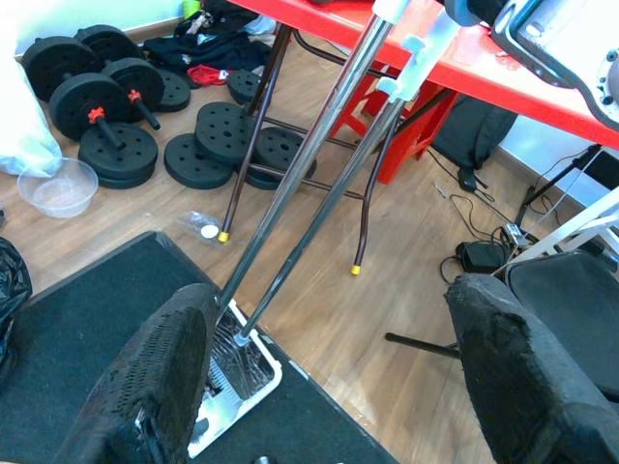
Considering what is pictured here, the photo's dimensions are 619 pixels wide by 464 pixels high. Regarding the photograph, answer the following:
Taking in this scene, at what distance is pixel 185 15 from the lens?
1428 millimetres

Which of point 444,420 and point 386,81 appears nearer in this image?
point 386,81

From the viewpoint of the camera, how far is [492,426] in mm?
75

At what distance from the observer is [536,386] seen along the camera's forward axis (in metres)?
0.07

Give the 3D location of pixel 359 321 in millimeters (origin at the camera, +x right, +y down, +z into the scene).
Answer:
(126, 242, 1040)

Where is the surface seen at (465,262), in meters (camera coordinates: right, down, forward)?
(0.509, 0.107, 1.291)

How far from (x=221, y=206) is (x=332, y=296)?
391mm

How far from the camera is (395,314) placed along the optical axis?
3.588ft

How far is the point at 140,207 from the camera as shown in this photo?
99.5cm

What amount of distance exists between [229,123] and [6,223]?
628 mm

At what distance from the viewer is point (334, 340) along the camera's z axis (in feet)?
3.22

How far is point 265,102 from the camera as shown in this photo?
39.60 inches

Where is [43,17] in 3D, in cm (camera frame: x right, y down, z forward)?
(-70.7, -56.0, 102.9)

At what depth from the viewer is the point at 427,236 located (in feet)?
4.36

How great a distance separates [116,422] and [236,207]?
0.98m

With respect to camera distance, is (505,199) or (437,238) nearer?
(437,238)

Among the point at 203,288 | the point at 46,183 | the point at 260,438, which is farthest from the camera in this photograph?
the point at 46,183

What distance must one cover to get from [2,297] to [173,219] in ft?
1.42

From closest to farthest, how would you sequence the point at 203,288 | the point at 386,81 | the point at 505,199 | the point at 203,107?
the point at 203,288, the point at 386,81, the point at 203,107, the point at 505,199

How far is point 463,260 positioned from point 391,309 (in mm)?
366

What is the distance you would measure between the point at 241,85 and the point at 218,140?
0.34m

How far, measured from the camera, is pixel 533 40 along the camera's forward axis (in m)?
0.19

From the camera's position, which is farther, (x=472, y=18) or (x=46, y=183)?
(x=46, y=183)
